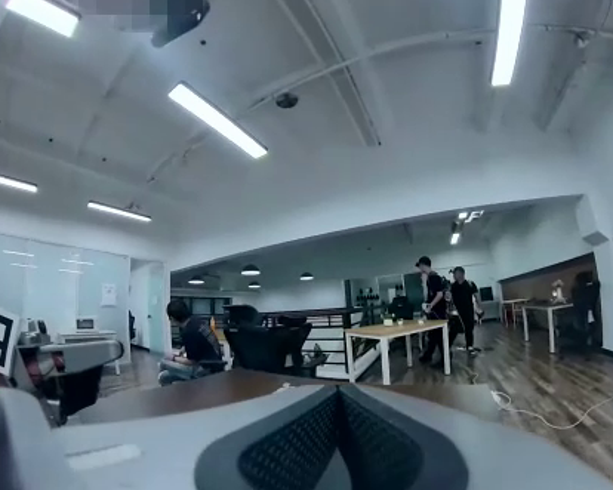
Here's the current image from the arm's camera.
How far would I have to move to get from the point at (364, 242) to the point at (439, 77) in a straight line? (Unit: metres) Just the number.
3.83
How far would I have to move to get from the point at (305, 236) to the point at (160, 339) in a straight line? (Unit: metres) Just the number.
4.70
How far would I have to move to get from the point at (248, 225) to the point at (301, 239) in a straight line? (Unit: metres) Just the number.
1.18
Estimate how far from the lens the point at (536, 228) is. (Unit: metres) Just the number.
2.95
